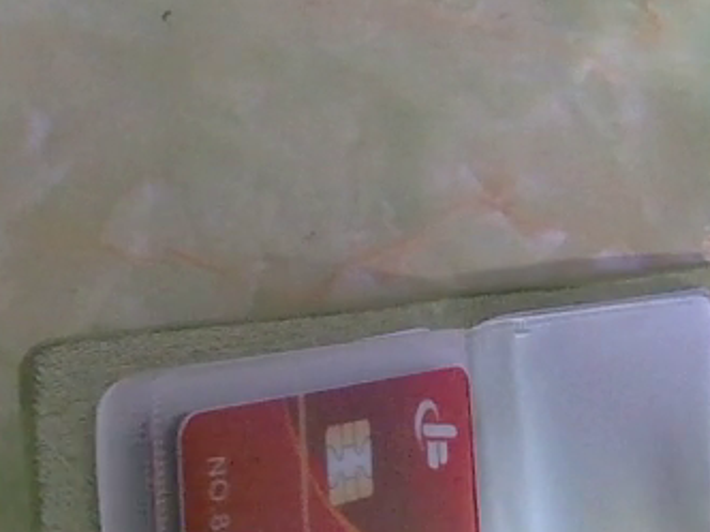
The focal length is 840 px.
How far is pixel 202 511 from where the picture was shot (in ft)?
0.37

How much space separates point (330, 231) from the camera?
0.15 metres

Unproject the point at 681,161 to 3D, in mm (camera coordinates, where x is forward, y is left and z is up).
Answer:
(199, -76, 25)

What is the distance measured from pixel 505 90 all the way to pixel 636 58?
4.2 centimetres

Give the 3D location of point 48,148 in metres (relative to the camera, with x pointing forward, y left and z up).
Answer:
(0.121, 0.045, 0.017)

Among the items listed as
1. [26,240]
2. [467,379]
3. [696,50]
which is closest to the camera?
[26,240]

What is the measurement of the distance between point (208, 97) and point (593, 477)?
0.10 meters

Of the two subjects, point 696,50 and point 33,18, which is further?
point 696,50

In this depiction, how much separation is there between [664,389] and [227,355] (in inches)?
3.78

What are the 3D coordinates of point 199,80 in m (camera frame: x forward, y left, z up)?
(0.134, 0.025, 0.030)

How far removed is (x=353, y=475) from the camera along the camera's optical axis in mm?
127

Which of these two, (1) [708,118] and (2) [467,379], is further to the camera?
(1) [708,118]

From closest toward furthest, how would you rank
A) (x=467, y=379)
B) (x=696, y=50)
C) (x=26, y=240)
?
(x=26, y=240) → (x=467, y=379) → (x=696, y=50)

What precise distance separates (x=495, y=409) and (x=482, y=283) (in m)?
0.03

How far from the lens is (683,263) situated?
7.77 inches

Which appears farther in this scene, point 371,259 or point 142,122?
point 371,259

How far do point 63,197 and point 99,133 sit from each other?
0.01m

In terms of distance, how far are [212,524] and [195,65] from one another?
70 millimetres

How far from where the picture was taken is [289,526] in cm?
12.1

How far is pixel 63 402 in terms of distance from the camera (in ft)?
0.38

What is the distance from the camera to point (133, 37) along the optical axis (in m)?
0.13

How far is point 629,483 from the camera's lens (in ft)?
0.56

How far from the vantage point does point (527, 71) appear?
0.571ft
